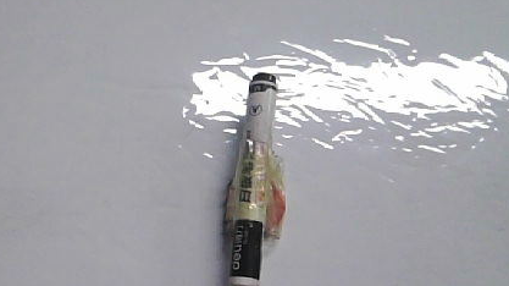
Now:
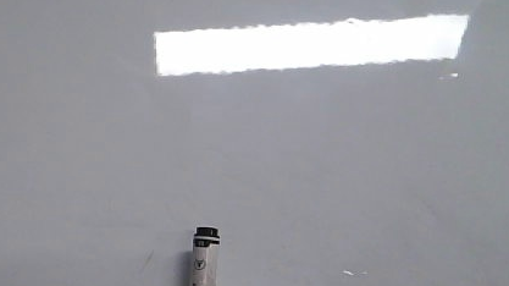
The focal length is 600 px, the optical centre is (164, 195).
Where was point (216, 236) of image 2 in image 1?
[275, 83]
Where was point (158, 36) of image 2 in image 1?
out of view
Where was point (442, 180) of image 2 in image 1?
out of view
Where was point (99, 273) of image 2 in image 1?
[141, 134]
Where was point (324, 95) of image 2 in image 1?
out of view
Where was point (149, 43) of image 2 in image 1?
out of view
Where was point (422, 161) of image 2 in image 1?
[504, 34]
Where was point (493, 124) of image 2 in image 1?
out of view
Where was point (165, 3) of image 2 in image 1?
out of view
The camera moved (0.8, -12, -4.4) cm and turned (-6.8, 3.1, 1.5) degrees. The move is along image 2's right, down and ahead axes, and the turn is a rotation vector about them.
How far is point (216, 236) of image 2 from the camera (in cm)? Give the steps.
In image 1: (275, 83)
Lens distortion: small
Corrected for the turn = (275, 83) rotated by (6.8, -3.1, -1.5) degrees = (241, 6)
Shift in y = 6 - 236 = -230 px
Pixels from centre = 6 - 195 = -189 px
Depth = (focal length * move down - pixels from centre * move ahead) / shift = (600 * (-12) - (-189) * (-4.4)) / (-230) = (-7200 - 831.6) / (-230) = -8031.6 / (-230) = 34.9 cm
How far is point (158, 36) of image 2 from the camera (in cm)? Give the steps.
In image 1: out of view, so can't triangulate
Depth by eye ≈ 40.5 cm
